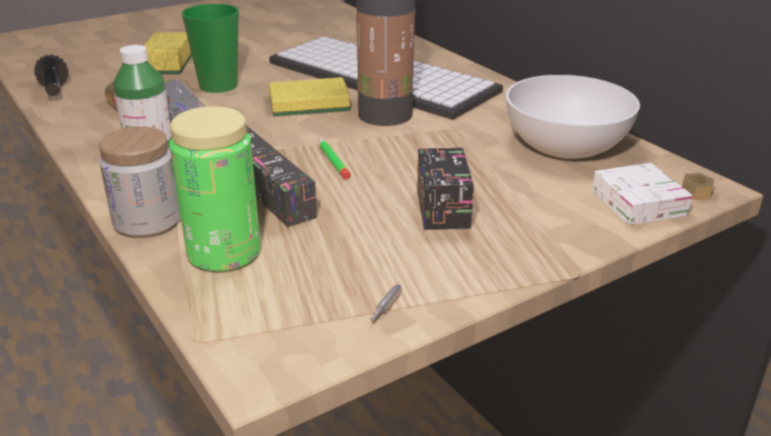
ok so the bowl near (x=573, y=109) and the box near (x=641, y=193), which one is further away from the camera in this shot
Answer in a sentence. Between the box near (x=641, y=193) and the bowl near (x=573, y=109), the one that lies farther from the camera is the bowl.
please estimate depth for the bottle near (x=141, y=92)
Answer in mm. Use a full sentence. The distance from the camera to the bottle near (x=141, y=92) comes out to 945 mm.
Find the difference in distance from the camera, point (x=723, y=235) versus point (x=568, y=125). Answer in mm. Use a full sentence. The depth of point (x=723, y=235) minus the depth of point (x=568, y=125) comes out to 181 mm.
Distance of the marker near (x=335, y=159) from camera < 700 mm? Nope
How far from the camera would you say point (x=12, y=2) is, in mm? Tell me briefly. The camera sees point (x=12, y=2) at a depth of 3636 mm.
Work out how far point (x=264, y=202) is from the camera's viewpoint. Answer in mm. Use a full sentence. The distance from the camera to point (x=264, y=202) comes out to 880 mm.
